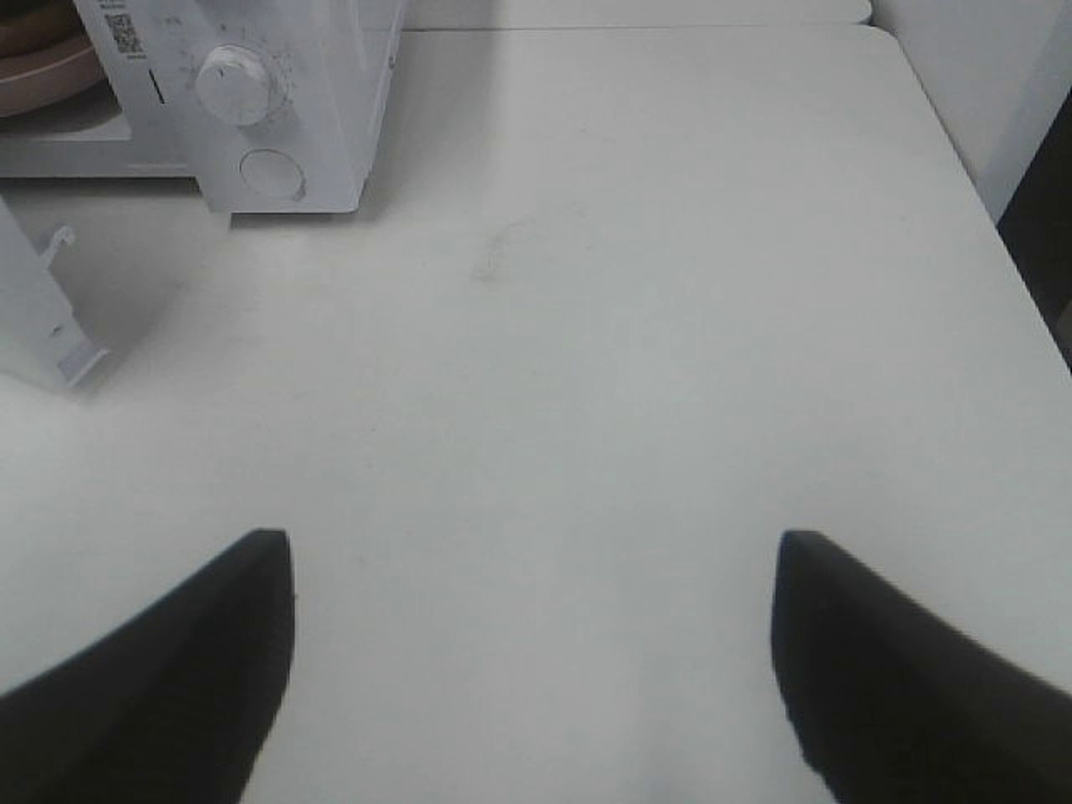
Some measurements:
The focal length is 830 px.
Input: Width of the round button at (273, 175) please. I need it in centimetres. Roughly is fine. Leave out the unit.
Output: 4
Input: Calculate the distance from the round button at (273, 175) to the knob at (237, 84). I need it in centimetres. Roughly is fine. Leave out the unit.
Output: 7
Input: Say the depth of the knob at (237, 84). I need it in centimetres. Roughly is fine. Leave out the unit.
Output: 43
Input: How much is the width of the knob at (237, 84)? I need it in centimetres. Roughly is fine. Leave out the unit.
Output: 4
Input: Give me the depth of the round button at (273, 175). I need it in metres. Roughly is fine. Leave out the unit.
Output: 0.49
